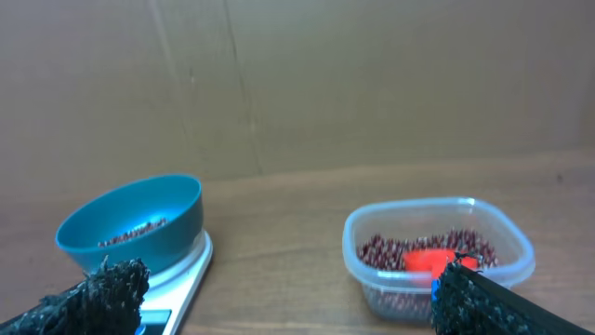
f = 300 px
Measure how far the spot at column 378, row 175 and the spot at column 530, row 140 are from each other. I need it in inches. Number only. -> 11.2
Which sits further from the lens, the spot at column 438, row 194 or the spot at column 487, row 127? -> spot at column 487, row 127
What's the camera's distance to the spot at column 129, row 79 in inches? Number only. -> 24.0
